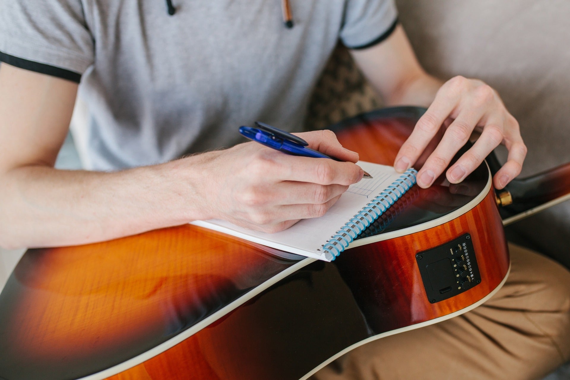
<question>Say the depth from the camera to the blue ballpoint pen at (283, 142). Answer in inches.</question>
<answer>Around 15.9 inches</answer>
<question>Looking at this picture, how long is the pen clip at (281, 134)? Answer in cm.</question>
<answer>Around 4.6 centimeters</answer>
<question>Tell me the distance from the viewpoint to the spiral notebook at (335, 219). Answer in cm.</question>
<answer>Around 46.7 centimeters</answer>
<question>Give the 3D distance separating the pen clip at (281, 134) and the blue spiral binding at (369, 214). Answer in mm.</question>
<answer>Around 117 millimeters</answer>
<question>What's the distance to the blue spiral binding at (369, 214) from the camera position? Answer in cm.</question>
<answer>Around 45.4 centimeters</answer>
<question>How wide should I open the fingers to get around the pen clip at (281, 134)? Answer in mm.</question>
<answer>Around 6 millimeters</answer>
